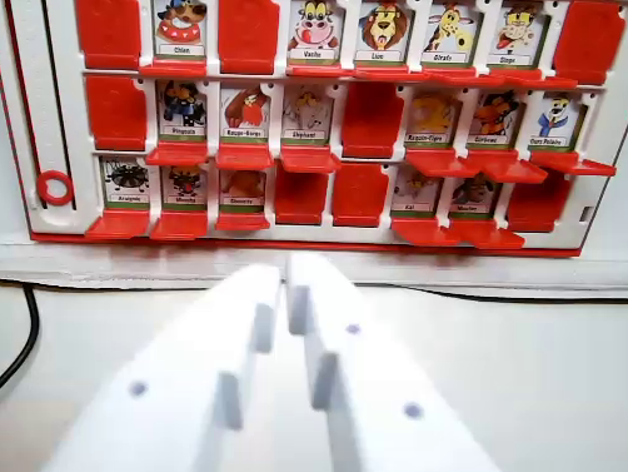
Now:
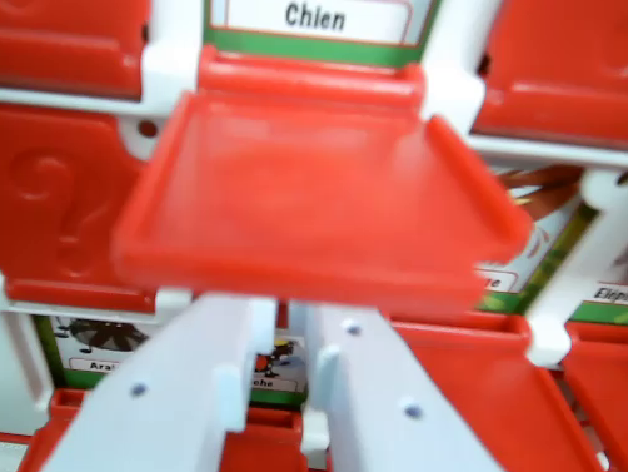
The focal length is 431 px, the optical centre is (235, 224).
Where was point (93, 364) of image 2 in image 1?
[119, 197]
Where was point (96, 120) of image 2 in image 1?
[127, 77]
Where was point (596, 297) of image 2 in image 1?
[292, 137]
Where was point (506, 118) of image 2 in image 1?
[226, 68]
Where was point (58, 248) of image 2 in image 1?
[113, 123]
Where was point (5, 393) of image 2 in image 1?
[85, 203]
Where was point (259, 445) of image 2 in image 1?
[188, 220]
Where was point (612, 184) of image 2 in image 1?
[267, 88]
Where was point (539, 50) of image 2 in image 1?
[229, 52]
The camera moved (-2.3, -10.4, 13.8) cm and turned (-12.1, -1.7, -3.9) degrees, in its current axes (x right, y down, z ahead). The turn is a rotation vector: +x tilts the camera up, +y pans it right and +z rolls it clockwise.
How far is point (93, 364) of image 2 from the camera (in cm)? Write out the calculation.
Same point in image 1: (119, 197)
Lens distortion: small
Corrected for the turn = (119, 197) rotated by (12.1, 1.7, 3.9) degrees = (134, 96)
Parallax in y = 96 - 364 = -268 px
Pixels from centre = 96 - 224 = -128 px
Depth = (focal length · move down - pixels from centre · move ahead) / parallax = (431 · (-10.4) - (-128) · 13.8) / (-268) = (-4482.4 - (-1766.4)) / (-268) = -2716 / (-268) = 10.1 cm
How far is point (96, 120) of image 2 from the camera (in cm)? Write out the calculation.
Same point in image 1: (127, 77)
Lens distortion: small
Corrected for the turn = (127, 77) rotated by (12.1, 1.7, 3.9) degrees = (144, -40)
Parallax in y = -40 - 120 = -160 px
Pixels from centre = -40 - 224 = -264 px
Depth = (focal length · move down - pixels from centre · move ahead) / parallax = (431 · (-10.4) - (-264) · 13.8) / (-160) = (-4482.4 - (-3643.2)) / (-160) = -839.2 / (-160) = 5.2 cm
